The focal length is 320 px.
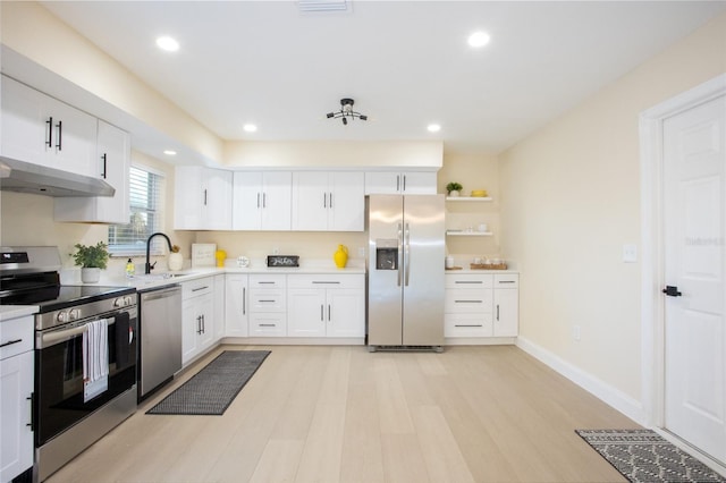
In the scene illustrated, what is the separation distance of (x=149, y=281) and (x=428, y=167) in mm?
3245

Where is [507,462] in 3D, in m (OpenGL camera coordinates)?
(0.85, -1.29, -1.89)

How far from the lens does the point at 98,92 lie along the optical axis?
2.19 meters

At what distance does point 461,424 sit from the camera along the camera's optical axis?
2291mm

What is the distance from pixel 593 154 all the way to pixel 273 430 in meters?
3.36

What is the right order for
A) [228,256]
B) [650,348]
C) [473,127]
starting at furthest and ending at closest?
[228,256], [473,127], [650,348]

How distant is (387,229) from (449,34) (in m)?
2.20

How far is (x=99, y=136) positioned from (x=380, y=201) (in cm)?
267

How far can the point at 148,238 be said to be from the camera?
3.70 metres

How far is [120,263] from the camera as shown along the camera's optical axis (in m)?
3.23

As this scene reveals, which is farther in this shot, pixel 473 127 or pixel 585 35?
pixel 473 127

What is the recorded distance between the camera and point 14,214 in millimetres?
2209

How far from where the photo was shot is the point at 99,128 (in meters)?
2.52

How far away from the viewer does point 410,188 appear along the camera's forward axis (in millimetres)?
4301

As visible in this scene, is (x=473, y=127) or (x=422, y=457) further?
(x=473, y=127)

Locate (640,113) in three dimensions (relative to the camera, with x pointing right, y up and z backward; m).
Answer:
(2.00, 0.92, -2.33)

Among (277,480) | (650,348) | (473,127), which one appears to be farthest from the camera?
(473,127)

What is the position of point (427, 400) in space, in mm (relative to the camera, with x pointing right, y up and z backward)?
(525, -1304, -2650)

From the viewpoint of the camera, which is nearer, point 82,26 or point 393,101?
point 82,26

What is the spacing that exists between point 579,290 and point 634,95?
1650 mm

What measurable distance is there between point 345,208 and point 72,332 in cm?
301

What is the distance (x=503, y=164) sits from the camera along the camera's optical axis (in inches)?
180

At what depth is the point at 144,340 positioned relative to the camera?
100 inches
